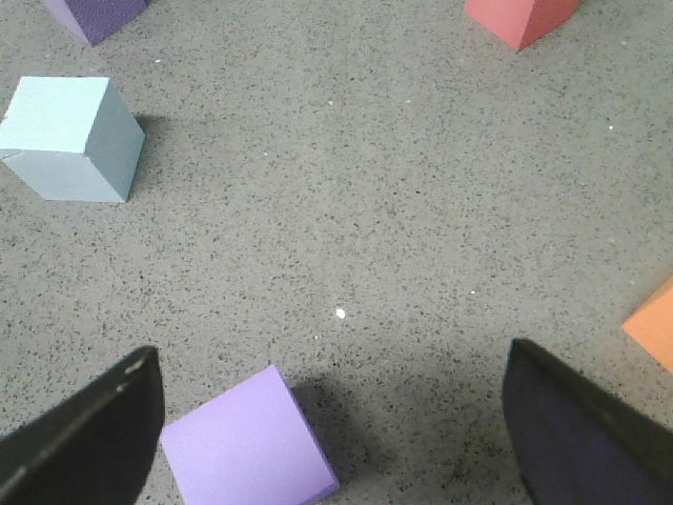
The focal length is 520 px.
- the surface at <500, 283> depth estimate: 12.8 inches.
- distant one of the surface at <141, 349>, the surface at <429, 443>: The surface at <429, 443>.
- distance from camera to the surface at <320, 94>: 15.8 inches.
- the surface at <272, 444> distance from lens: 9.2 inches.
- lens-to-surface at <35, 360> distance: 12.6 inches.
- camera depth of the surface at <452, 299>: 12.6 inches.
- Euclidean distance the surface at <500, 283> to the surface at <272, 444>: 6.8 inches.
